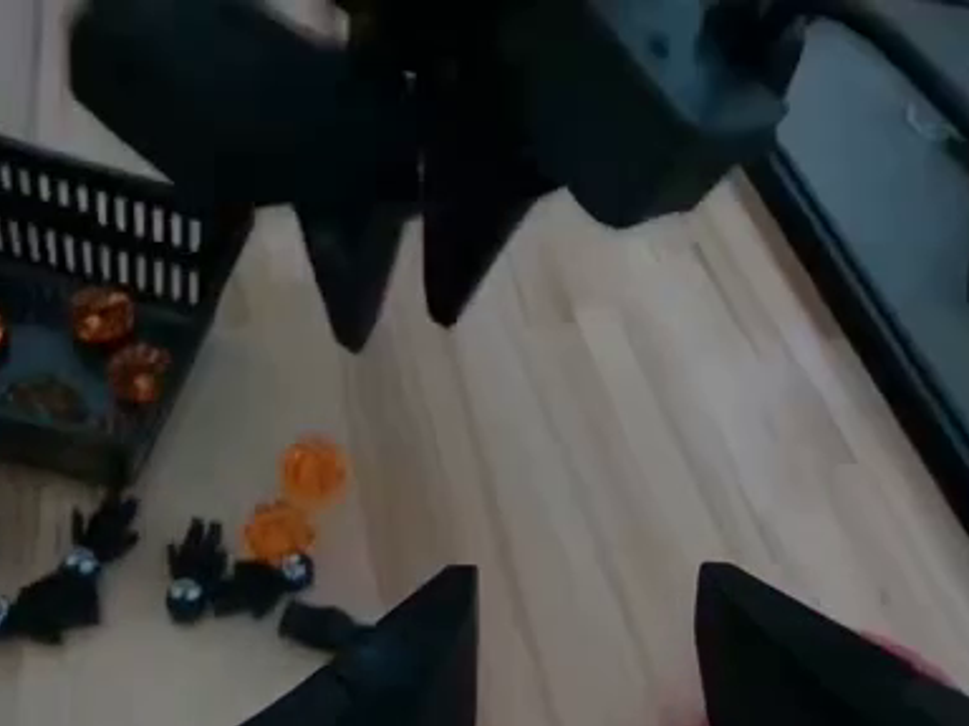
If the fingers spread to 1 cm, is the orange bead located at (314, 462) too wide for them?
yes
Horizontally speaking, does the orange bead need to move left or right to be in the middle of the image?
right
